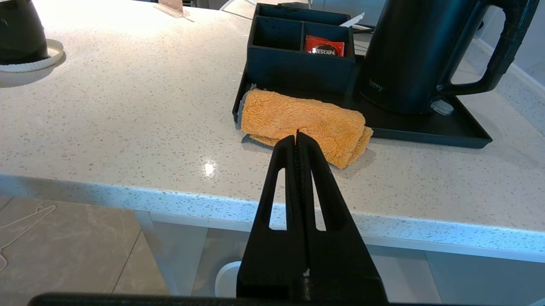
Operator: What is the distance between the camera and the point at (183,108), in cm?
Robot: approx. 37.8 cm
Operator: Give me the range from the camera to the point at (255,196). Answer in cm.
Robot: approx. 28.4 cm
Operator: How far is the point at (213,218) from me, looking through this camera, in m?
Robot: approx. 0.298 m
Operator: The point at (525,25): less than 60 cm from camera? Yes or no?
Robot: yes
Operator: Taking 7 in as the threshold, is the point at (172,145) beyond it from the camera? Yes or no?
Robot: yes
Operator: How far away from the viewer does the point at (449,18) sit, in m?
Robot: approx. 0.327 m
